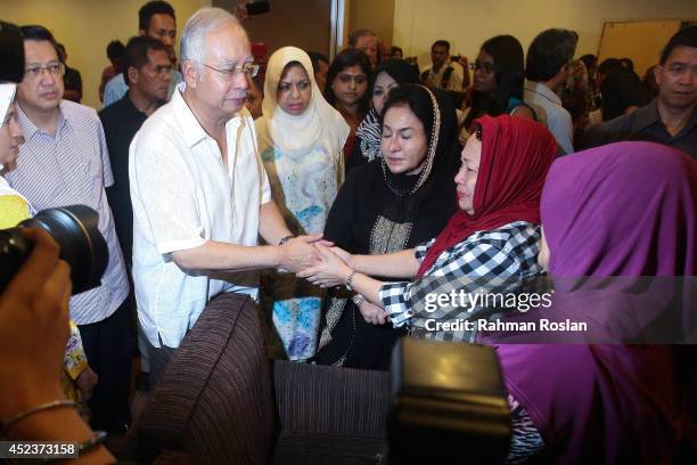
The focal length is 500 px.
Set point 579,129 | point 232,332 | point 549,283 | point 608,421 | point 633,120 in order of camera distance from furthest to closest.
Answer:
1. point 579,129
2. point 633,120
3. point 232,332
4. point 549,283
5. point 608,421

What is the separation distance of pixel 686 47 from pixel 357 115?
166cm

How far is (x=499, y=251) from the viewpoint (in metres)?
1.29

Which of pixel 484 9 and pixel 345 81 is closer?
pixel 345 81

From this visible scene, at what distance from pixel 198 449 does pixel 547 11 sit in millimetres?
8027

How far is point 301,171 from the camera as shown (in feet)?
7.79

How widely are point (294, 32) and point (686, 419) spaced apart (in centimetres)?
488

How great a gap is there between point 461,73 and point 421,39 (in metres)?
1.46

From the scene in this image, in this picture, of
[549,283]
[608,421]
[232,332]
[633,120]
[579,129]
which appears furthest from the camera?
[579,129]

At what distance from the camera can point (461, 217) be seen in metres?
1.54

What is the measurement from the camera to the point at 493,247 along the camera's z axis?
1.29m

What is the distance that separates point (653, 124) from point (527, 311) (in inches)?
72.4

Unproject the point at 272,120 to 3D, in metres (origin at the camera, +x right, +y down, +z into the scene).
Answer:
(-0.38, -0.56, 2.49)

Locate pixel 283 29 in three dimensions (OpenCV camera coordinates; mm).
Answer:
(-667, -2072, 5082)

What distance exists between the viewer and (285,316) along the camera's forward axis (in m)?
2.33

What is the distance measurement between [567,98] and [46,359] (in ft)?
15.8

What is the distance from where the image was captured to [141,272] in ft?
5.28

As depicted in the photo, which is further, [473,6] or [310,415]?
[473,6]

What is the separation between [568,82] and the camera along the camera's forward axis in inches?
218

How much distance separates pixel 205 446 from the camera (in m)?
1.06

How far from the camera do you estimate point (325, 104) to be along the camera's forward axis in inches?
103

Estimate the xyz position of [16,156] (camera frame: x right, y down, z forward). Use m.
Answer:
(-1.09, -0.25, 1.64)

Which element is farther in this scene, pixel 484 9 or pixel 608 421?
pixel 484 9
